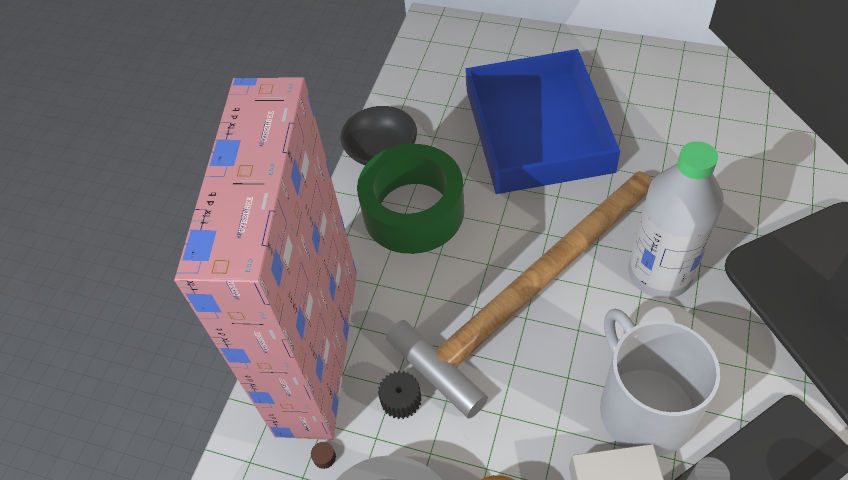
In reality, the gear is 37 millimeters wide.
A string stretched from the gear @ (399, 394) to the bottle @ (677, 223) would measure 287 millimeters.
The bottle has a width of 61 millimeters.
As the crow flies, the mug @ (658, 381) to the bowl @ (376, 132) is 421 millimeters.
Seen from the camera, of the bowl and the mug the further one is the bowl.
